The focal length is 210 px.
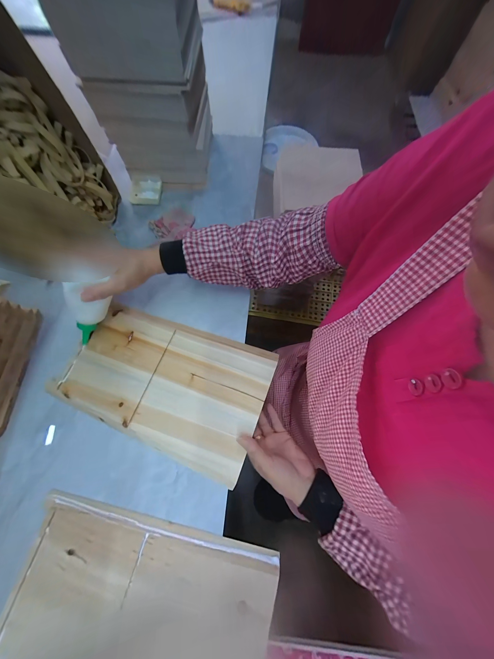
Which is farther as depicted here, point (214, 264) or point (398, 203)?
point (214, 264)

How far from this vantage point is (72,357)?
0.40 meters

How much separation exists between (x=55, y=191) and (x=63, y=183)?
2.2cm

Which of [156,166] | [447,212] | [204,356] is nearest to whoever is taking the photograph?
[447,212]

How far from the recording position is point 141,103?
0.39 m

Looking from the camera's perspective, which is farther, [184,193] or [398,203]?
[184,193]

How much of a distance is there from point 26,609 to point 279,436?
42.1 cm

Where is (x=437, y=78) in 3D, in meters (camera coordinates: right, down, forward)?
(1.325, -1.742, 1.481)

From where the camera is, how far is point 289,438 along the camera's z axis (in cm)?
37.7

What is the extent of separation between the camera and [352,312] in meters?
0.23

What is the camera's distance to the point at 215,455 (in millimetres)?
347

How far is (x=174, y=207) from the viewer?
1.666ft

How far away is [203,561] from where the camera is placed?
12.15 inches

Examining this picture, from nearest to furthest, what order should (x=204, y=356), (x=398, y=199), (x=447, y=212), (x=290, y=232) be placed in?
(x=447, y=212)
(x=398, y=199)
(x=290, y=232)
(x=204, y=356)

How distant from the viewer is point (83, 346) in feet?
1.30

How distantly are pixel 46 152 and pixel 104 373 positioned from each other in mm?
402

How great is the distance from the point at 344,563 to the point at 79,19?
0.81 meters

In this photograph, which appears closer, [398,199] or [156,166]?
[398,199]

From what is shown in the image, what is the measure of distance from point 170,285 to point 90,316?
0.507 feet

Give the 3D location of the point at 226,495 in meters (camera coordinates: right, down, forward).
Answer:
(-0.034, 0.272, 0.351)

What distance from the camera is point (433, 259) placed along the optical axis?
167 mm

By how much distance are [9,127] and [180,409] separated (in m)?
0.53

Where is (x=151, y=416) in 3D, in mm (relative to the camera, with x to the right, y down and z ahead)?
(-163, 149, 364)
